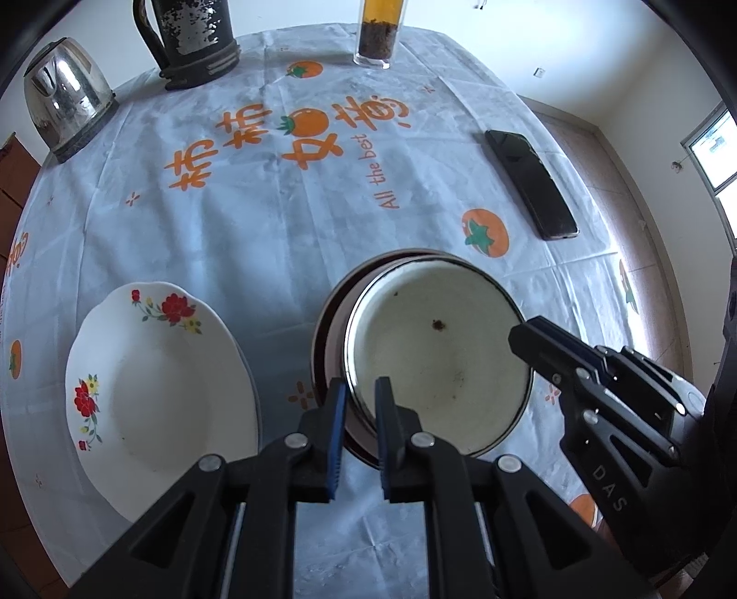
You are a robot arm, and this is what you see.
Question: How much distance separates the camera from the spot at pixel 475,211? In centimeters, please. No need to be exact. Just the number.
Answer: 24

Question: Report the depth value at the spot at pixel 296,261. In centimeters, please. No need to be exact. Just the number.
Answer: 21

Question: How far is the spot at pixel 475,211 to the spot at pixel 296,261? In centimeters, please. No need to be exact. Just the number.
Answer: 17

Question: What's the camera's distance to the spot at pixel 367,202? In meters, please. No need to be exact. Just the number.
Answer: 0.23

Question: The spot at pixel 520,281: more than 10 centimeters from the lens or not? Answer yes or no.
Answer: Yes

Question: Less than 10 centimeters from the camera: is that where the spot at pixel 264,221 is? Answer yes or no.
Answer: No

